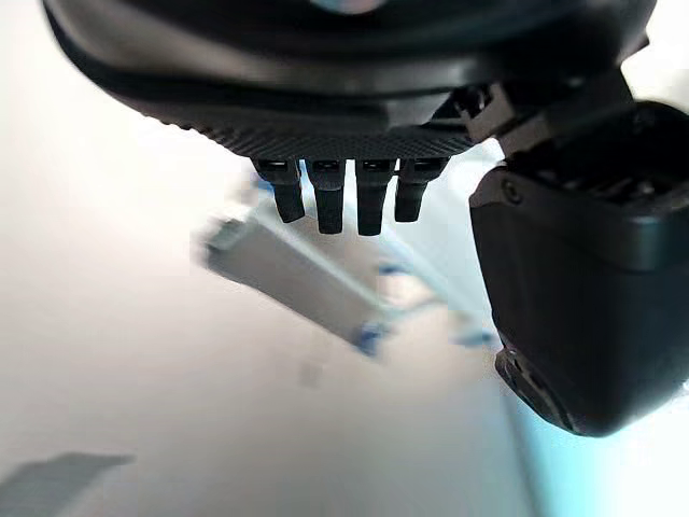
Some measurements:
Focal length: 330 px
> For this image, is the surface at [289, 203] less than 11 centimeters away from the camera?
No
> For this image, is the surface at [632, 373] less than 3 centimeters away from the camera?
No
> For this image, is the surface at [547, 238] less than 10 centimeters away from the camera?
Yes
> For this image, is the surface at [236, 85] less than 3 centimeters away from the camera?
No
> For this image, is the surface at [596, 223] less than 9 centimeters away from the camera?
Yes
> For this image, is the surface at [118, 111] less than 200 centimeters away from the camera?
Yes
